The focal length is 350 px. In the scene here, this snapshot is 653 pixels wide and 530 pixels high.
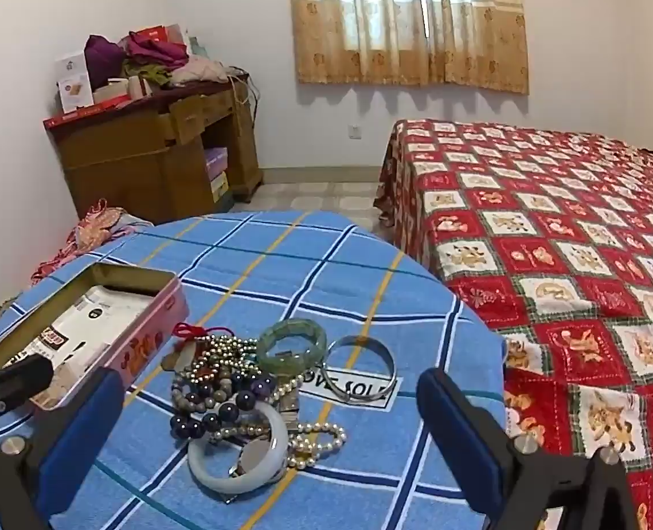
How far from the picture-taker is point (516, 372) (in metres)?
0.26

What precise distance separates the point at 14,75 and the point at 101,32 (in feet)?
2.14

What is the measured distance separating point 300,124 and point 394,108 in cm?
62.9

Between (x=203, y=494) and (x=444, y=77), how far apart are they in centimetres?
222.1

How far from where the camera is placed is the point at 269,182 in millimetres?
2428

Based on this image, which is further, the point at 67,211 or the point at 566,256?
the point at 67,211

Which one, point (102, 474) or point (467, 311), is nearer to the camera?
point (102, 474)

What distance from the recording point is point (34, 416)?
22.0 centimetres

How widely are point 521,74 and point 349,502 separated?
7.889ft

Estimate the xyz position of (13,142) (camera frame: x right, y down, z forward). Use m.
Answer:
(-1.186, -0.500, 0.895)

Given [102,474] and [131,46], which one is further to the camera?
[131,46]

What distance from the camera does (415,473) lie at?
0.612 feet

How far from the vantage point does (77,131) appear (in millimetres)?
1102

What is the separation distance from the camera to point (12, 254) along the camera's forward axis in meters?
0.95

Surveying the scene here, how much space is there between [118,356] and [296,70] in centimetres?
213.4

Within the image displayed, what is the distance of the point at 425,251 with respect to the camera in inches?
22.73

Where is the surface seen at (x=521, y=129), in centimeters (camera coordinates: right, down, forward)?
(83.0, -55.0, 121.9)

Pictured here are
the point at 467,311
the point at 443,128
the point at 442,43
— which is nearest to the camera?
the point at 467,311

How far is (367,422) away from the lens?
0.772 ft

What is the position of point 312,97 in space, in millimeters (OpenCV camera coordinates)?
(-60, -1072, 2079)

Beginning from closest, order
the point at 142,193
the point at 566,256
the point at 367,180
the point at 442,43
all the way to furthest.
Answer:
the point at 566,256 < the point at 142,193 < the point at 442,43 < the point at 367,180

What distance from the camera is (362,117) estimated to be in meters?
2.12

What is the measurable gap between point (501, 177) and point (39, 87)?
66.41 inches
